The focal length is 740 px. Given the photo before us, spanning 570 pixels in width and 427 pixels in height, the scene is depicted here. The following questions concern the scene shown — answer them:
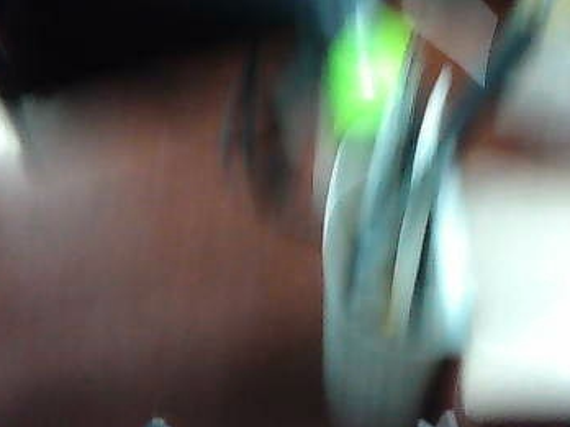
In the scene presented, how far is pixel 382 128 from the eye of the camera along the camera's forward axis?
1.008 feet

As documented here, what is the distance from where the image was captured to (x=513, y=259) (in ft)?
0.952

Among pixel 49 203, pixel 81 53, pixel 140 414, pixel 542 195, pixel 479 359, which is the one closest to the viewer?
pixel 81 53

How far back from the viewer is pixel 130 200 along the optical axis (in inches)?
16.88

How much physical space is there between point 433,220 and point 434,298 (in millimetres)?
35

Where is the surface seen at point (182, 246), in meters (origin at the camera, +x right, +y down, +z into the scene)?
(-0.054, 0.017, 0.409)

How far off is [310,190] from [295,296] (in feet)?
0.231

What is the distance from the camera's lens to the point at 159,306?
0.387 metres

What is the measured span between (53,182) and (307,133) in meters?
0.148

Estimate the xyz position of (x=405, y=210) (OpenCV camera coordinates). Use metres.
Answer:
(0.049, -0.001, 0.300)

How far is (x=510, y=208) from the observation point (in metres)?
0.305

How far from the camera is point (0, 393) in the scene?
36.3 cm

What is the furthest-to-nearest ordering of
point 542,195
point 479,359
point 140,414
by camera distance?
point 140,414, point 542,195, point 479,359

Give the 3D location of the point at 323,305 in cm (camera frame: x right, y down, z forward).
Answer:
(2.0, 4.7, 38.5)

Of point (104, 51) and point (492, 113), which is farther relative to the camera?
point (492, 113)

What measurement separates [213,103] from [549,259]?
0.251 metres

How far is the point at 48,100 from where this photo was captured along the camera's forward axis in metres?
0.169

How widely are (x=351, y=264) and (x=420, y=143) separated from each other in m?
0.056

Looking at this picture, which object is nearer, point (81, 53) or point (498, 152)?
point (81, 53)

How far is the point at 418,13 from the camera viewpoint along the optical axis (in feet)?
1.705

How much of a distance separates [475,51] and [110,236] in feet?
0.877

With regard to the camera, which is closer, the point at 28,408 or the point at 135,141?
the point at 28,408

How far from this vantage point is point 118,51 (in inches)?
6.61
